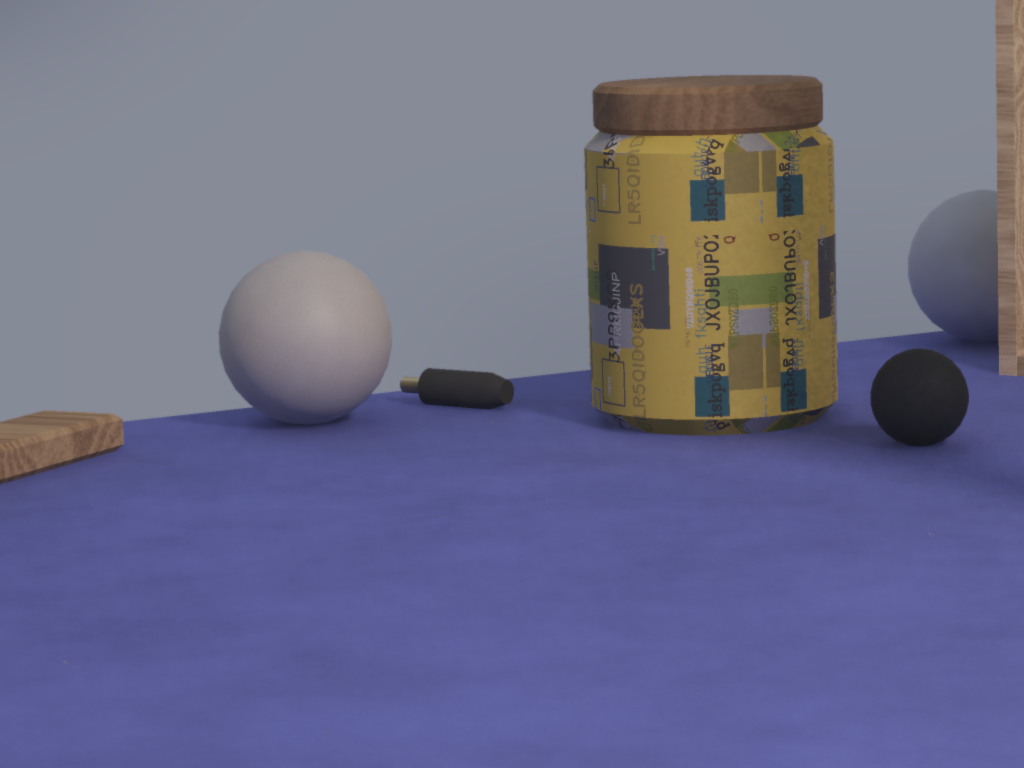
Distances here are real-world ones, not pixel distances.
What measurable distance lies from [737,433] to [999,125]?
0.562 feet

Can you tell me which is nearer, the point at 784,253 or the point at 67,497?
the point at 67,497

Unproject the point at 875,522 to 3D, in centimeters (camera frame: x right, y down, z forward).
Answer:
(9.7, 3.7, 84.1)

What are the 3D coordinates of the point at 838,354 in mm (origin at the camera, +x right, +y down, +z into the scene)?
(120, -11, 1161)

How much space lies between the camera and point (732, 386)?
3.220 feet

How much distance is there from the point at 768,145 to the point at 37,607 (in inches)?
12.27

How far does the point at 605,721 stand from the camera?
2.106 ft

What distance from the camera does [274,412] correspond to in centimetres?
102.4

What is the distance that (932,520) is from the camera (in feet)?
2.76

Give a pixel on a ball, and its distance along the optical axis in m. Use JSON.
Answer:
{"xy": [959, 266], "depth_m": 1.153}

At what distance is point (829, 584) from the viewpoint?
76.6 centimetres

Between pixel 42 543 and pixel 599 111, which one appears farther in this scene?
pixel 599 111

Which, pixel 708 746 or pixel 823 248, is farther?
pixel 823 248

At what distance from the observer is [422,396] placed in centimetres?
106.6

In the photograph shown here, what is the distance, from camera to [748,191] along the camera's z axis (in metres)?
0.97

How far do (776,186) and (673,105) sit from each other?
0.133 ft

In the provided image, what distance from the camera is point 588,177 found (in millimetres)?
1003

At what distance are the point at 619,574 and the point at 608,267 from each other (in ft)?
0.74
